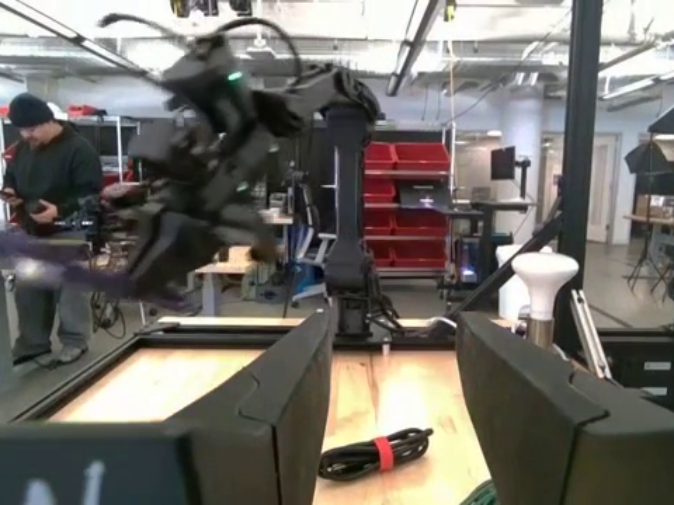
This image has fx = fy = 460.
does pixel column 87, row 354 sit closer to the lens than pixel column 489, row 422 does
No.

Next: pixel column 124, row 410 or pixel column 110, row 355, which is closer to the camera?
pixel column 124, row 410

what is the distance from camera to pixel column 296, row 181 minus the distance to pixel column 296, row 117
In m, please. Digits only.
4.174

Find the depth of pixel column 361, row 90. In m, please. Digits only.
0.682

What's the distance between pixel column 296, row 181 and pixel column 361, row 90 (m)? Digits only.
4.024

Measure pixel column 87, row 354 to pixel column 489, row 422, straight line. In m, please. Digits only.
3.383

